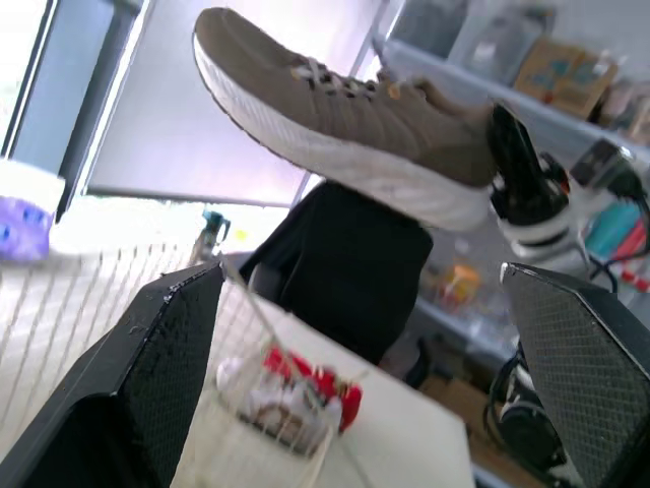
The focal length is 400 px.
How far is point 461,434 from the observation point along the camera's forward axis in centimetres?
71.1

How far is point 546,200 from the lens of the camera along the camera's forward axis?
0.325 meters

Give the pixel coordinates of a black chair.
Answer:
[345, 254]

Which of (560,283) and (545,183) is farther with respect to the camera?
(545,183)

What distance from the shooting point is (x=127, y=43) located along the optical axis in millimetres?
926

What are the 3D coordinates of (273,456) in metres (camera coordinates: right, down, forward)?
(-0.058, 0.239, 0.450)

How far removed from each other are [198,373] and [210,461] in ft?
1.267

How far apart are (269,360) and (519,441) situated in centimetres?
30.9

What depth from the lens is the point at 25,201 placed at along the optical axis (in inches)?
20.72

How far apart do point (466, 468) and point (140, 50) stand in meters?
1.098

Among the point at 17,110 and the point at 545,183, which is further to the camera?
the point at 17,110

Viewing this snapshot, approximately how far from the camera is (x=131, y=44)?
3.052 feet

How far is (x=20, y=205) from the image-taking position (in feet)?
1.688

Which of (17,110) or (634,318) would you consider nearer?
(634,318)

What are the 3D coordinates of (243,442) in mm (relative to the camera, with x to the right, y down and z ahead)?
(-92, 222, 449)

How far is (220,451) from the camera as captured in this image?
0.423m

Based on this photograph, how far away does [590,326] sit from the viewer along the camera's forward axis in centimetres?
6.9
